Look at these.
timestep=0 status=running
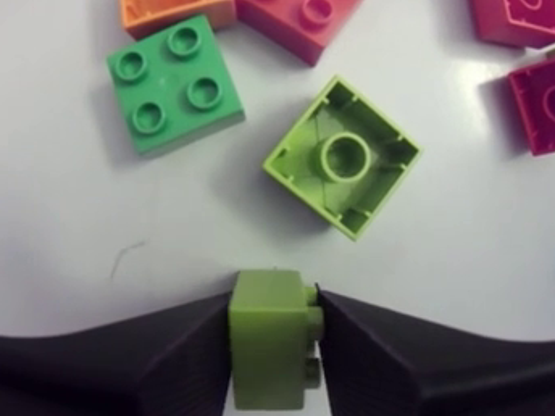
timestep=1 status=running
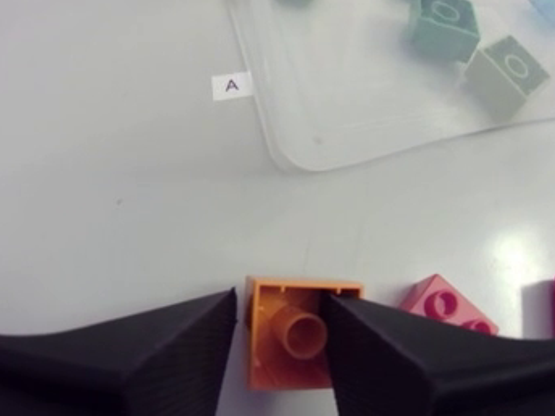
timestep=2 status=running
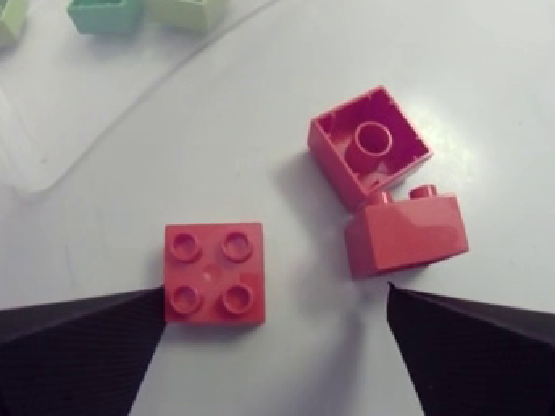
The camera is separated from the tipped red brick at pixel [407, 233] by 10 centimeters.
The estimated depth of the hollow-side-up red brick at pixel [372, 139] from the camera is 12 centimeters.
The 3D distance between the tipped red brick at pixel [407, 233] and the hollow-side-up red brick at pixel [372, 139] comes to 4 centimeters.
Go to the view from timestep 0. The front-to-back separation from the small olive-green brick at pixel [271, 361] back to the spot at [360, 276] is 3 centimeters.
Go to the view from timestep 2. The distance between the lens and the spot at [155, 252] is 13 centimeters.
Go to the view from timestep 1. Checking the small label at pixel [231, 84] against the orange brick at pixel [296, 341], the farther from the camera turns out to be the small label.
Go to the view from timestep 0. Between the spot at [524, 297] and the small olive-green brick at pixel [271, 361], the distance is 11 centimeters.
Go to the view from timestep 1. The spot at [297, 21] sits 17 centimeters from the camera.
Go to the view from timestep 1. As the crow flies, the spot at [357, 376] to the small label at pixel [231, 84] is 13 centimeters.
